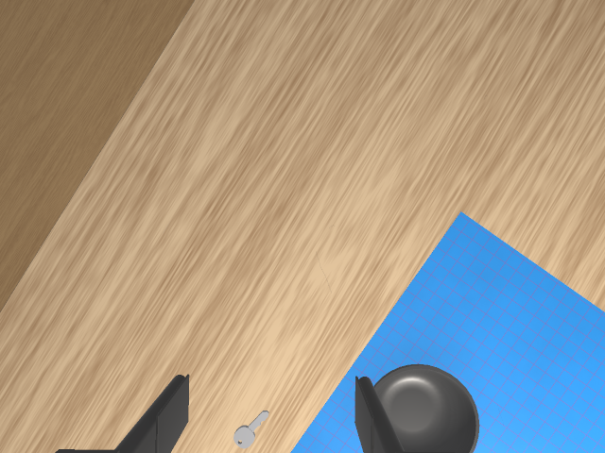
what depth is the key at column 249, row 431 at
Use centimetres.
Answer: That's 32.7 cm.
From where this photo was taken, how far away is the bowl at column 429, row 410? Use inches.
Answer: Maybe 12.8 in.
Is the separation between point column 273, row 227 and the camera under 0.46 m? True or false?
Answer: True
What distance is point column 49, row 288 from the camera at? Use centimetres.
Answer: Its depth is about 33.8 cm.
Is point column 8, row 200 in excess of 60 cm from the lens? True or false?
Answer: True
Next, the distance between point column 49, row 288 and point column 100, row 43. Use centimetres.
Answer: I get 100.2 cm.
